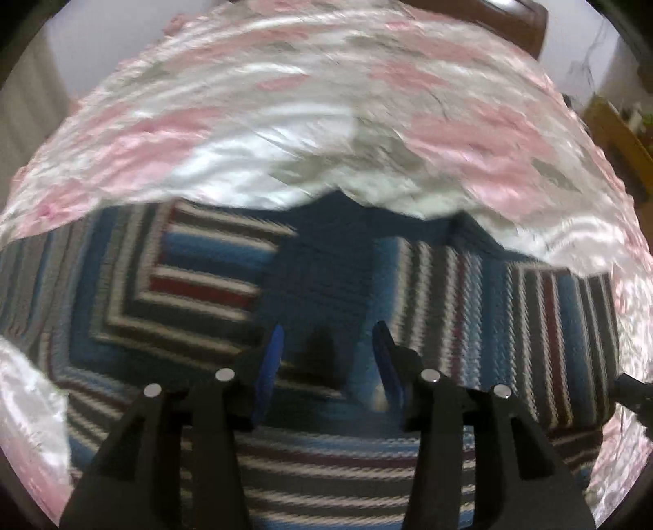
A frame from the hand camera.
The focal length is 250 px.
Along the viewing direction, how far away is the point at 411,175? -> 0.238 meters
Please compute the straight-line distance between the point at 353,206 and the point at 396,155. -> 0.097 meters
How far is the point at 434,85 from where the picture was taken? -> 0.358 meters
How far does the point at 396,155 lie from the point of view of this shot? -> 0.250 meters
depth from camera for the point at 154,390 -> 0.061 meters
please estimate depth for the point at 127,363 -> 0.127 meters
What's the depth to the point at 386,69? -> 0.366 meters
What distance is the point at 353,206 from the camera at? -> 0.213 meters
